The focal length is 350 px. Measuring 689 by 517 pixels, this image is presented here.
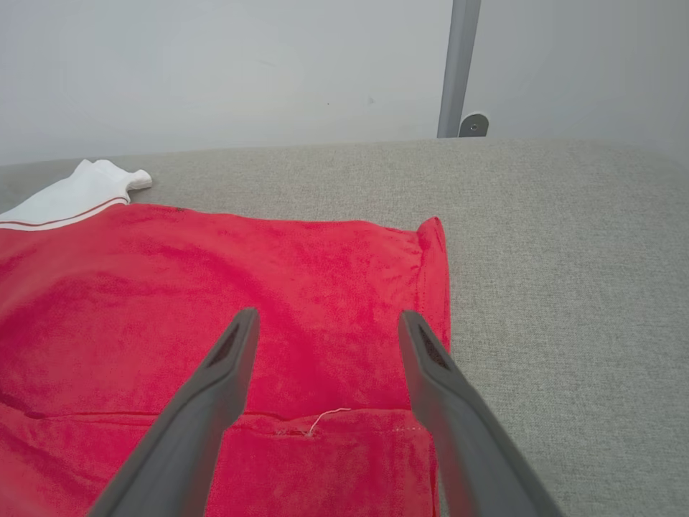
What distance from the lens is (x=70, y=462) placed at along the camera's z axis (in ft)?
0.587

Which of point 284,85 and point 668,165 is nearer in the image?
point 668,165

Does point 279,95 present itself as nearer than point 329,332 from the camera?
No

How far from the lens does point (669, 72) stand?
55.3cm

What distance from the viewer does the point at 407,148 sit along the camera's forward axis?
0.374m

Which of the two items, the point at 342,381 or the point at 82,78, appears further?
the point at 82,78

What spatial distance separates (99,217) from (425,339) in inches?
12.69

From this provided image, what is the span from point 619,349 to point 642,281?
64 mm

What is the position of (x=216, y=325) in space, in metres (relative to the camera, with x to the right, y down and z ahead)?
(-0.085, 0.044, 0.229)

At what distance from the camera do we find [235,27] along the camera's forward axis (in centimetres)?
46.5

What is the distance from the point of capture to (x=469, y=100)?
60.8 centimetres

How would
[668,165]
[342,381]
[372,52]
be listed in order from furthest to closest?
[372,52], [668,165], [342,381]

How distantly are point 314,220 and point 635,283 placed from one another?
23.3cm

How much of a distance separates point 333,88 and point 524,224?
365 millimetres

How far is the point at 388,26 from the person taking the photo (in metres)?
0.458

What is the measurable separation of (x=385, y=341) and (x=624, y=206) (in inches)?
9.53

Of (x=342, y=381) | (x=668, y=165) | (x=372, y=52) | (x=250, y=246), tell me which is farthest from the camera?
(x=372, y=52)

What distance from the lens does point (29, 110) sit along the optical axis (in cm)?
56.4

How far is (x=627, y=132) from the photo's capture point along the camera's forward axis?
628mm

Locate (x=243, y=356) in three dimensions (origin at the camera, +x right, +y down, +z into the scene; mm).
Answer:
(-25, 25, 87)

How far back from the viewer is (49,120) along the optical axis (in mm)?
578

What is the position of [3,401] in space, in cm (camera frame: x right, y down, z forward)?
(-21.6, 9.1, 20.4)

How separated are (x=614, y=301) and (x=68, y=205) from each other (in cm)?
47.6
